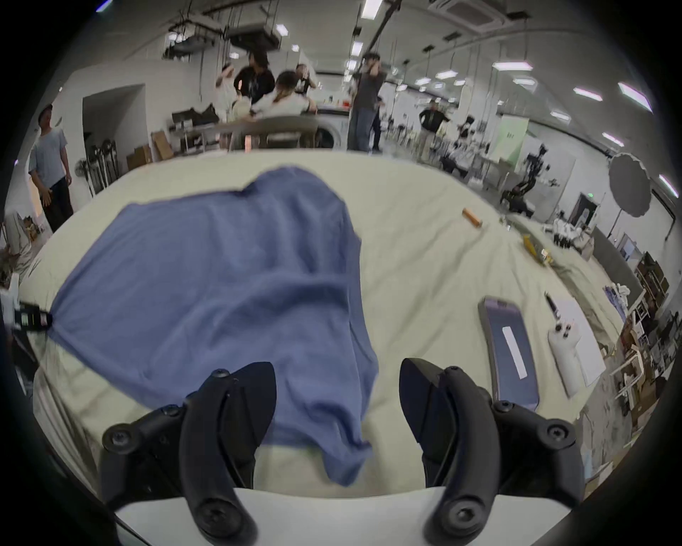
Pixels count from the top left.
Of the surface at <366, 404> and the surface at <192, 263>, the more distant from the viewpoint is the surface at <192, 263>.
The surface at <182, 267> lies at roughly 0.24 m from the camera.
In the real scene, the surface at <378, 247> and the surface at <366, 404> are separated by 0.23 m, point to point.
